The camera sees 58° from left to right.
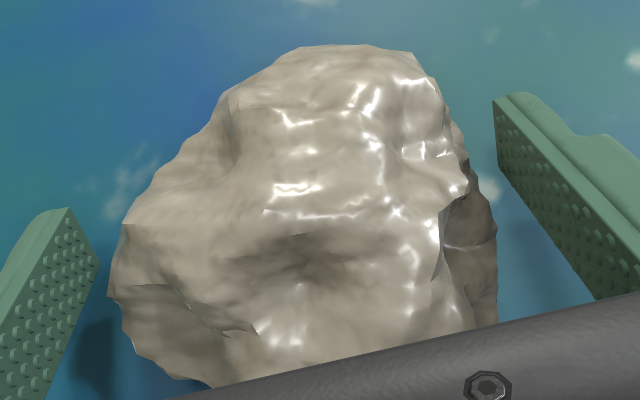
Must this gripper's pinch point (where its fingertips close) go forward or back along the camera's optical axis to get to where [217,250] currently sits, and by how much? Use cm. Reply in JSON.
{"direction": "back", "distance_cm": 2.4}

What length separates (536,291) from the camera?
15.1 centimetres

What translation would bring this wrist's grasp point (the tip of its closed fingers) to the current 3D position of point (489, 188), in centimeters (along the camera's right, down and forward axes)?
(5.7, 0.1, 1.1)

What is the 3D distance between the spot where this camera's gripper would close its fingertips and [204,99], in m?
0.06

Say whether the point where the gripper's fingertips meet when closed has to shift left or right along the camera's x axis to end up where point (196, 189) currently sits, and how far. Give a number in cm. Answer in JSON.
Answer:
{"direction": "left", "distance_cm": 2.2}

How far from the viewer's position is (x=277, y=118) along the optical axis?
5.47 inches

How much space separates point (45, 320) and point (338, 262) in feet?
0.21

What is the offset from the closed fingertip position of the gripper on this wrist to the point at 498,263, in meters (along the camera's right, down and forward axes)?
(0.057, 0.021, 0.002)

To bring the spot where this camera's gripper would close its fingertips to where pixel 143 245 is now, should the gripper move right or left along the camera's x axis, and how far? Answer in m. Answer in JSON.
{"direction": "left", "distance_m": 0.032}

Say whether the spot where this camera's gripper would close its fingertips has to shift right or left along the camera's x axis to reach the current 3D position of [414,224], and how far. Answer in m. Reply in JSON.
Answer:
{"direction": "right", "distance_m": 0.030}

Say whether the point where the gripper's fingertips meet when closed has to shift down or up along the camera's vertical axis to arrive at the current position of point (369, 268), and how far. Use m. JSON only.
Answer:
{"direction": "down", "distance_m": 0.019}

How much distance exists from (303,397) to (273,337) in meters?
0.07

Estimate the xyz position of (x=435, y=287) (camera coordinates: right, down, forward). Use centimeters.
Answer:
(2.5, 1.9, 12.3)

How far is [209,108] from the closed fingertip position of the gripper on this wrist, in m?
0.05

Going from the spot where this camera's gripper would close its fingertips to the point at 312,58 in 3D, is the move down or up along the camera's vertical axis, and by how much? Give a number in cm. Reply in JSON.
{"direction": "up", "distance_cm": 3.3}

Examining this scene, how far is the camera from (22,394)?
11.3 cm

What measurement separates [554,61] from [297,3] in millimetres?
86

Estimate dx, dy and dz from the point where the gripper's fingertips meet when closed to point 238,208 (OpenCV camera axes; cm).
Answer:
(-0.9, 0.6, -2.2)

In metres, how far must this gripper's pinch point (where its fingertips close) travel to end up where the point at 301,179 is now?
0.02

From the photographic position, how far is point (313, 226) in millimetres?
127
